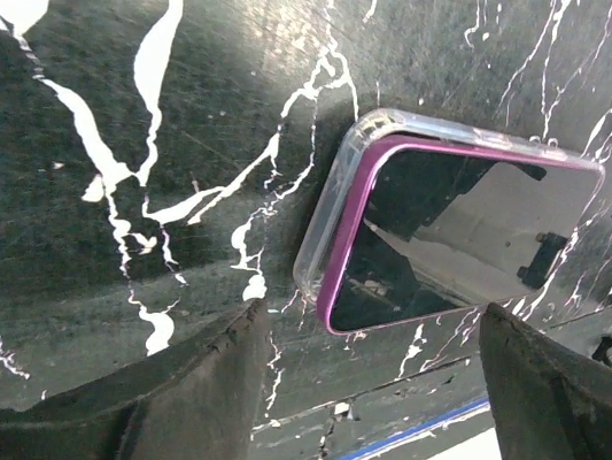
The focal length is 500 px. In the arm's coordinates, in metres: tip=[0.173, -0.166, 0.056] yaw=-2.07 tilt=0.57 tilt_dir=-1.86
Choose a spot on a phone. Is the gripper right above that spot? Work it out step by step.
Phone: at (462, 214)
Going straight down, the gripper lands at: (335, 261)
Gap right in the image ~ 0.053 m
Gap up in the image ~ -0.004 m
Image right, in the arm's axes = (cos(yaw), sin(yaw)) = (cos(-2.07), sin(-2.07)) = (-0.479, -0.878)
Image up, in the arm's axes = (-sin(yaw), cos(yaw)) = (0.878, -0.479)
Move = gap right * image right + gap up * image up = 0.053 * (-0.479, -0.878) + (-0.004) * (0.878, -0.479) = (-0.029, -0.045) m
Goal = tip + move = (0.173, -0.166) + (-0.029, -0.045) = (0.144, -0.211) m
Distance to move = sqrt((-0.029)**2 + (-0.045)**2) = 0.054 m
Lined up (within 0.02 m)? 0.054 >= 0.02, so no
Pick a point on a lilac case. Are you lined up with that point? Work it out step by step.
Lilac case: at (390, 143)
Going straight down, the gripper lands at: (335, 261)
Gap right in the image ~ 0.021 m
Gap up in the image ~ 0.038 m
Image right, in the arm's axes = (cos(yaw), sin(yaw)) = (cos(-2.07), sin(-2.07)) = (-0.479, -0.878)
Image up, in the arm's axes = (-sin(yaw), cos(yaw)) = (0.878, -0.479)
Move = gap right * image right + gap up * image up = 0.021 * (-0.479, -0.878) + 0.038 * (0.878, -0.479) = (0.023, -0.037) m
Goal = tip + move = (0.173, -0.166) + (0.023, -0.037) = (0.196, -0.203) m
Distance to move = sqrt(0.023**2 + (-0.037)**2) = 0.044 m
Lined up (within 0.02 m)? 0.044 >= 0.02, so no
